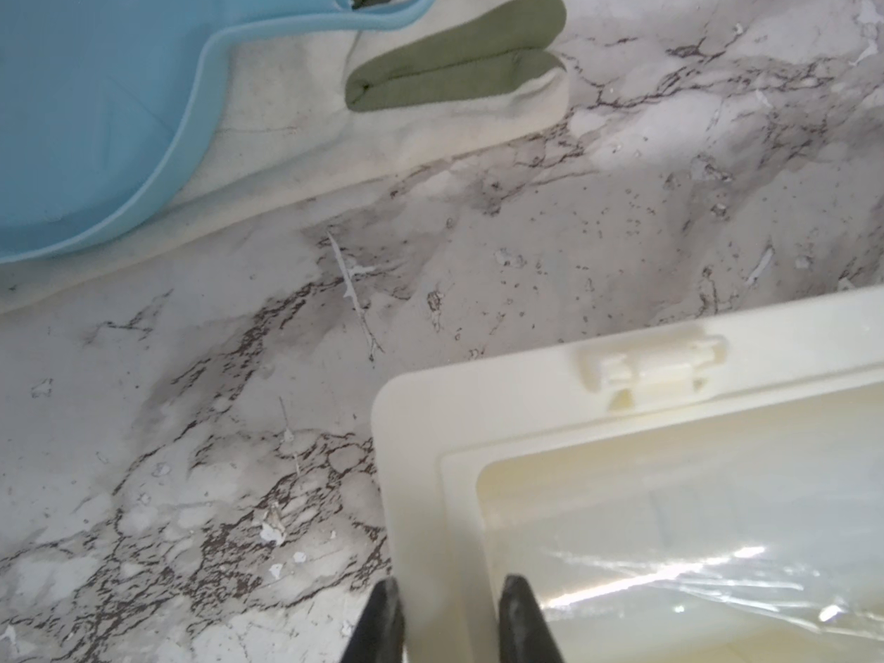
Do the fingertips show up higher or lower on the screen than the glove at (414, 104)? Lower
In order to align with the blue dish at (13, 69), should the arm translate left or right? Left
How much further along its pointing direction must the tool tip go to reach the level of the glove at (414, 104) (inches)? 4.9 in
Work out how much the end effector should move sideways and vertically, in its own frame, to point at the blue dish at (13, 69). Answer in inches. 5.8 in to the left / 3.5 in up
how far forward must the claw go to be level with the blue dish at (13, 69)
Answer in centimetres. 12.1 cm
